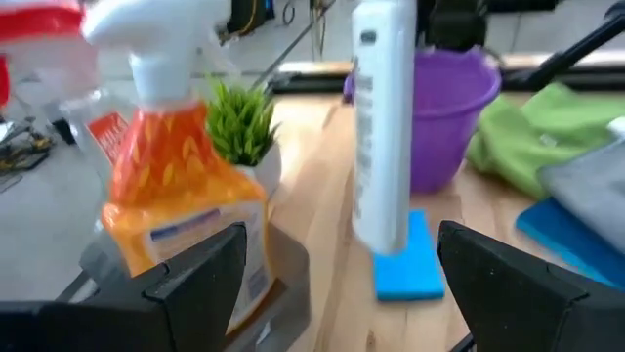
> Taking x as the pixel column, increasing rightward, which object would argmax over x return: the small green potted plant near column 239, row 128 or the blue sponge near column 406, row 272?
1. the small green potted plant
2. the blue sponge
2
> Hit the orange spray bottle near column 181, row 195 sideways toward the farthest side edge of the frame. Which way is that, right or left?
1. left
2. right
2
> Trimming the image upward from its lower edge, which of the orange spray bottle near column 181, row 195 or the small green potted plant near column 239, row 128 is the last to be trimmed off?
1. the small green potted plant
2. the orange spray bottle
1
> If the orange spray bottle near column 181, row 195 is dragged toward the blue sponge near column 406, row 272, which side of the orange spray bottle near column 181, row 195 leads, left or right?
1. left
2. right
2
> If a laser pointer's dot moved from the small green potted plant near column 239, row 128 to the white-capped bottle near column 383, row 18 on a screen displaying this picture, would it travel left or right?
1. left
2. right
2
